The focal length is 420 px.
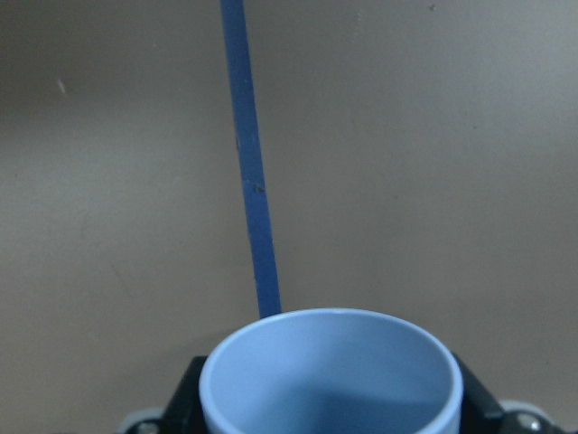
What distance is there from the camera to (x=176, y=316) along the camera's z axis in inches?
7.32

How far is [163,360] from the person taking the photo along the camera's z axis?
0.185 m

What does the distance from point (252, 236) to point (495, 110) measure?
133mm

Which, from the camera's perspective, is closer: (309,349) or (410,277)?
(309,349)

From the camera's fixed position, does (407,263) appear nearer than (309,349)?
No

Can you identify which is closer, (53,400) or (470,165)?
(53,400)

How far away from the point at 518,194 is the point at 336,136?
0.314 ft

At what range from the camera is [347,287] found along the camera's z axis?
19.6 centimetres

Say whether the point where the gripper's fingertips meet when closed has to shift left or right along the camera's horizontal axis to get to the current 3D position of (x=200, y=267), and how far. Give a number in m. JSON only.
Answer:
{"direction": "left", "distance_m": 0.052}

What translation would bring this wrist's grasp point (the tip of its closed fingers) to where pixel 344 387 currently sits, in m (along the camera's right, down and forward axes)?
(0.009, 0.007, 0.001)

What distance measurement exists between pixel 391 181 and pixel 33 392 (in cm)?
18.4

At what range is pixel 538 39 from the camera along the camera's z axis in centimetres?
20.7

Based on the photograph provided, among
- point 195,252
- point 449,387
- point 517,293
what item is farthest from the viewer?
point 517,293

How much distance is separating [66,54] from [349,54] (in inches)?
4.89

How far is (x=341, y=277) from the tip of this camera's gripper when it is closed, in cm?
4.8

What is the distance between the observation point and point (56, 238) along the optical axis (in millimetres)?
179

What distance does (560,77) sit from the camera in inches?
8.20

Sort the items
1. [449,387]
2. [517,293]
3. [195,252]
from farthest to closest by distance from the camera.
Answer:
1. [517,293]
2. [195,252]
3. [449,387]

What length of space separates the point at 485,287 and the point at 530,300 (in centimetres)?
2.5

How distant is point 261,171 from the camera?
0.190 metres

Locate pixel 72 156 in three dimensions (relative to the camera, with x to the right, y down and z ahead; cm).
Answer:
(-9.3, -2.6, 17.9)

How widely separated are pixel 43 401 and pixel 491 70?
25.5 cm

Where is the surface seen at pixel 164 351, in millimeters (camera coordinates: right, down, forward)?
(-55, 59, 185)

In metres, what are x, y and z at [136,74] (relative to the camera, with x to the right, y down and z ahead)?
(-0.067, -0.063, 0.182)

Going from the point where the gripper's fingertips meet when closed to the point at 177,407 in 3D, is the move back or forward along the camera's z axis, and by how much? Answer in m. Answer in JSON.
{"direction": "back", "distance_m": 0.044}

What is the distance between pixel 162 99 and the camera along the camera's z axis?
0.184 metres

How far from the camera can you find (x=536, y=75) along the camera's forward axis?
0.678ft
